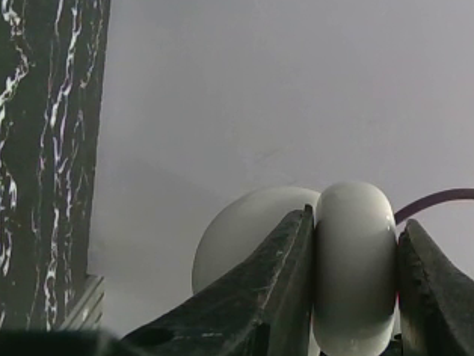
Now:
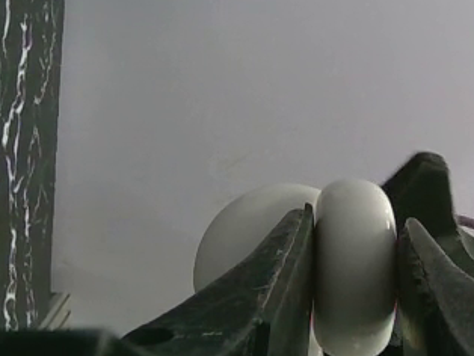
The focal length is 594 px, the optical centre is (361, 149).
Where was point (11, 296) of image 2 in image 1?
[51, 274]
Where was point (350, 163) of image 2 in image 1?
[384, 159]
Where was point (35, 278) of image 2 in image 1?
[73, 258]
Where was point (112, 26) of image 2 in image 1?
[156, 15]
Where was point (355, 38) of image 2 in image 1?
[393, 34]
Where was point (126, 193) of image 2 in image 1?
[162, 180]
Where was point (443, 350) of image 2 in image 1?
on the gripper
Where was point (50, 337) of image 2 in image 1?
on the gripper
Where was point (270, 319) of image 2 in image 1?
on the gripper
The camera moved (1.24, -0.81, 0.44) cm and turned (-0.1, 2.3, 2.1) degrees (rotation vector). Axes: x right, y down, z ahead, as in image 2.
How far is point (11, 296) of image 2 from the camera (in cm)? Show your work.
Same point in image 1: (51, 274)
Lens distortion: too large to triangulate
Depth by eye ≈ 55.7 cm
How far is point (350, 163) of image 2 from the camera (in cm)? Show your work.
Same point in image 1: (384, 159)
Lens distortion: small
With the camera's turn undone = (384, 159) rotated by (0.1, -2.3, -2.1) degrees = (360, 158)
Parallax in x = 360 - 350 = 10 px
Pixels from centre = 360 - 361 = -1 px
Depth = (focal length × move right - pixels from centre × move ahead) / parallax = (594 × 1.24 - (-1) × 0.44) / 10 = (736.56 - (-0.44)) / 10 = 737 / 10 = 73.7 cm
